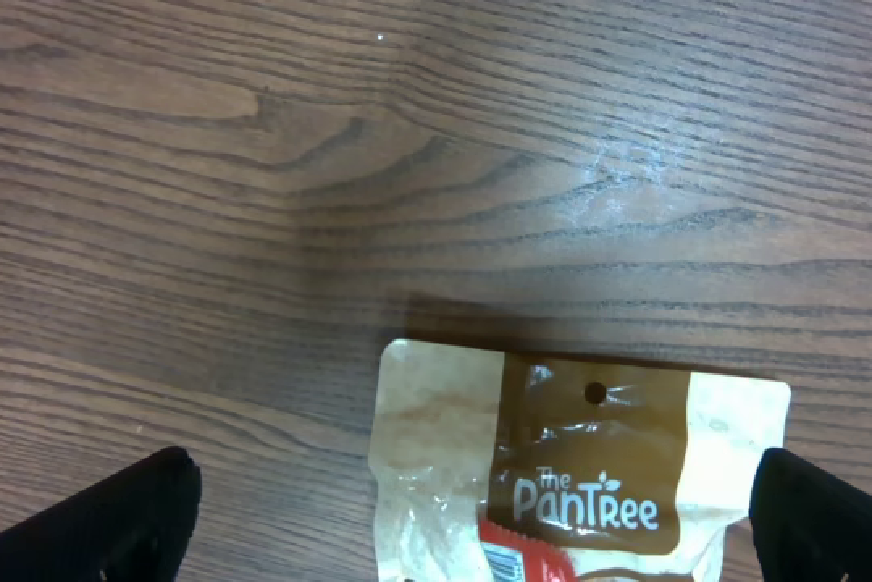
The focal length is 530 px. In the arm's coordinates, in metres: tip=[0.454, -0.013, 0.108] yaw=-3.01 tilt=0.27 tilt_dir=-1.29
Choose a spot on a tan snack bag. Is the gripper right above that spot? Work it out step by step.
Tan snack bag: at (599, 455)
Where the gripper would land: (477, 326)
Offset right in the picture: about 0.046 m
Offset up in the picture: about -0.042 m
Picture right, in the arm's axes = (cos(yaw), sin(yaw)) = (cos(-3.01), sin(-3.01)) = (-0.991, -0.131)
Picture up, in the arm's axes = (-sin(yaw), cos(yaw)) = (0.131, -0.991)
Move = offset right * picture right + offset up * picture up = 0.046 * (-0.991, -0.131) + (-0.042) * (0.131, -0.991) = (-0.051, 0.036) m
Goal = tip + move = (0.454, -0.013) + (-0.051, 0.036) = (0.403, 0.023) m
Length of the move = sqrt((-0.051)^2 + 0.036^2) = 0.062 m
Lined up (within 0.02 m)? 0.062 >= 0.02, so no
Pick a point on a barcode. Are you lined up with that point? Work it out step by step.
Barcode: at (503, 556)
Where the gripper would land: (477, 326)
Offset right in the picture: about 0.011 m
Offset up in the picture: about -0.083 m
Picture right, in the arm's axes = (cos(yaw), sin(yaw)) = (cos(-3.01), sin(-3.01)) = (-0.991, -0.131)
Picture up, in the arm's axes = (-sin(yaw), cos(yaw)) = (0.131, -0.991)
Move = offset right * picture right + offset up * picture up = 0.011 * (-0.991, -0.131) + (-0.083) * (0.131, -0.991) = (-0.022, 0.081) m
Goal = tip + move = (0.454, -0.013) + (-0.022, 0.081) = (0.432, 0.068) m
Length of the move = sqrt((-0.022)^2 + 0.081^2) = 0.084 m
Lined up (within 0.02 m)? 0.084 >= 0.02, so no
